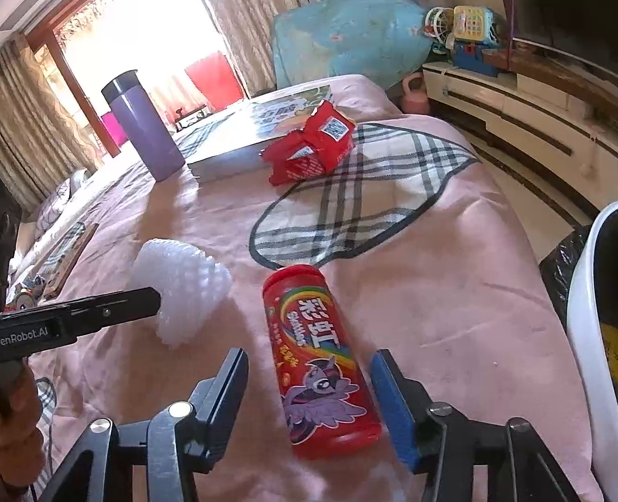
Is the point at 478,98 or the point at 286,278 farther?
the point at 478,98

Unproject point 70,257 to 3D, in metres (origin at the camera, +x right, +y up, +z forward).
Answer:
(-0.379, 0.002, 0.338)

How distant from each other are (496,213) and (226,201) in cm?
21.0

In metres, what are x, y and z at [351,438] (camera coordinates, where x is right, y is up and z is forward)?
(0.014, -0.062, 0.080)

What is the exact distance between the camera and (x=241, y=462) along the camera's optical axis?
3.65 inches

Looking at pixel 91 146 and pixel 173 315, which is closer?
pixel 173 315

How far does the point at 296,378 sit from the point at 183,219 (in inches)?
8.27

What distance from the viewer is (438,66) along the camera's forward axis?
1.012m

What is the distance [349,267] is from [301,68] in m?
1.649

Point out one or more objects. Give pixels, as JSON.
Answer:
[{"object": "black liner", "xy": [563, 265]}, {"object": "TV cabinet", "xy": [533, 116]}]

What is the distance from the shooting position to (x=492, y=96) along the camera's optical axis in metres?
0.790

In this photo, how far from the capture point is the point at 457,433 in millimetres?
56

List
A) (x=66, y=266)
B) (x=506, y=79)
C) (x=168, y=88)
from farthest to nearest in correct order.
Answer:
(x=168, y=88)
(x=506, y=79)
(x=66, y=266)

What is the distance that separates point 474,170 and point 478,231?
2.57 inches

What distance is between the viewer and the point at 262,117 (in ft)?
1.057

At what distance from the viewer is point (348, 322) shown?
0.405ft

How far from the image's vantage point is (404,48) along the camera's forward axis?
3.515ft

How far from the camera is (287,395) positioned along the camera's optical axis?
3.76 inches
